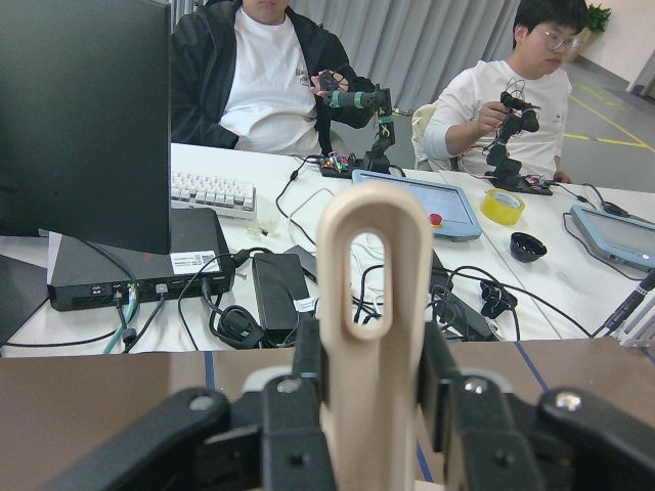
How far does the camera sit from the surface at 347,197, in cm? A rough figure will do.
about 13 cm
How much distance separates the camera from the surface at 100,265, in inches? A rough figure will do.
about 28 in
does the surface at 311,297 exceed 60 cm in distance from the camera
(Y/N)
Y
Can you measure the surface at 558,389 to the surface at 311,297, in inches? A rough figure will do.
about 27 in
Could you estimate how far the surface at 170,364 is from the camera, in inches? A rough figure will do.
about 24 in
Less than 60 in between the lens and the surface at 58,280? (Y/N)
Y
